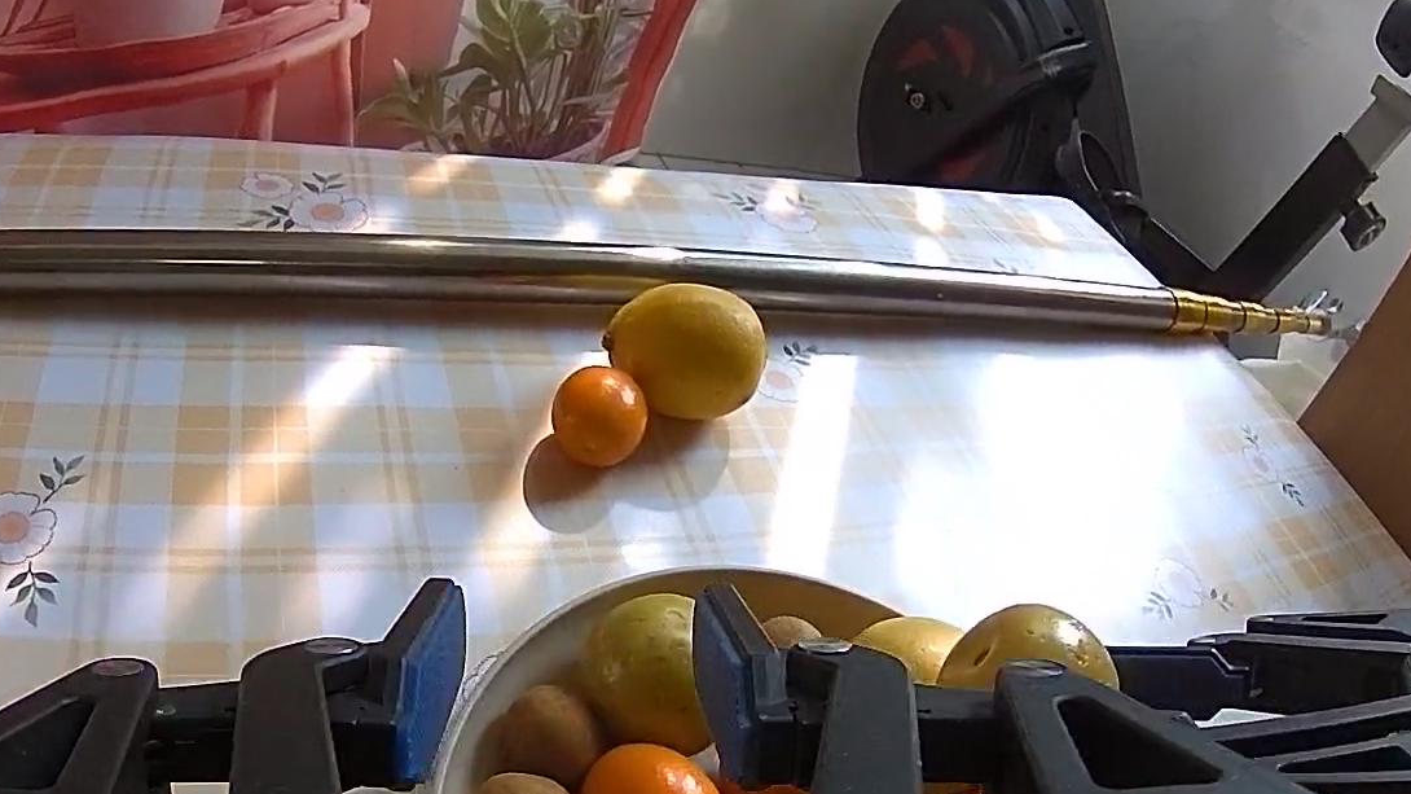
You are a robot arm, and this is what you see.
farther one between the small orange @ column 602, row 412 and the exercise bike @ column 990, row 73: The exercise bike.
the small orange @ column 602, row 412 width across: 1.4 in.
3D distance between the exercise bike @ column 990, row 73 and the small orange @ column 602, row 412: 46.6 in.
distance camera to the lemon @ column 689, row 342: 14.7 in.
